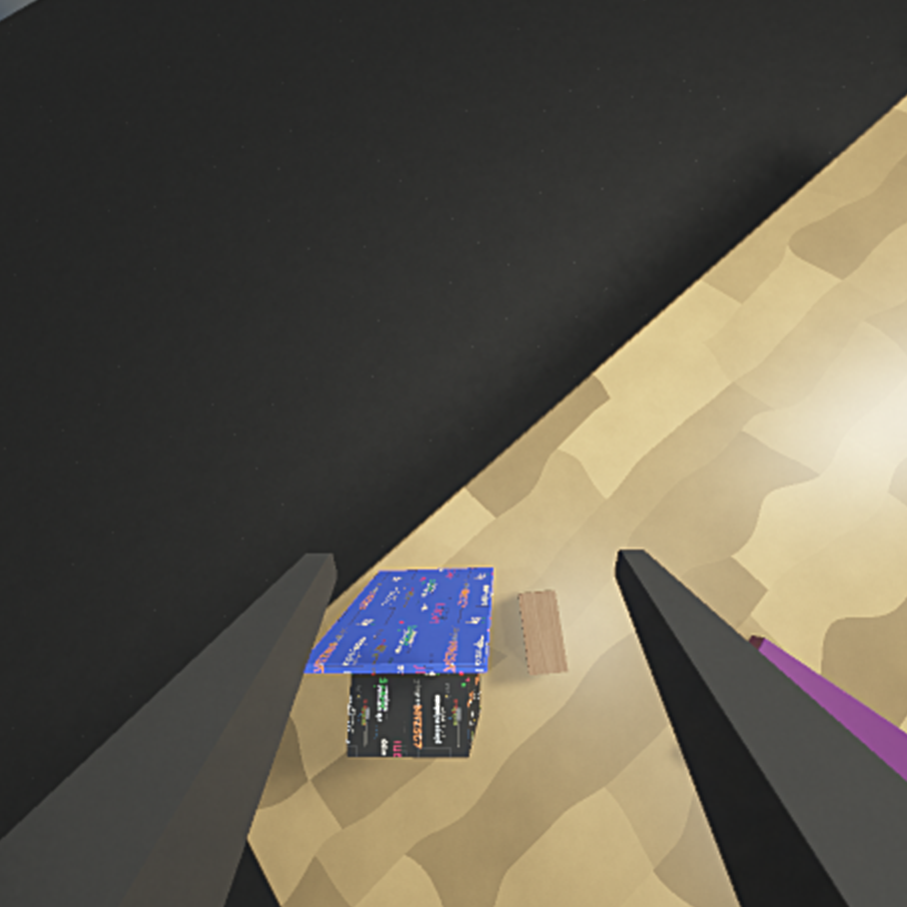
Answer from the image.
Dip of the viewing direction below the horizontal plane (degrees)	69
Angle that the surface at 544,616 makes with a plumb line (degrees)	90
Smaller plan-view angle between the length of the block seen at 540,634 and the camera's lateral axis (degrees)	85
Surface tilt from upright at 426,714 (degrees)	90
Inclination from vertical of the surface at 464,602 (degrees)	23
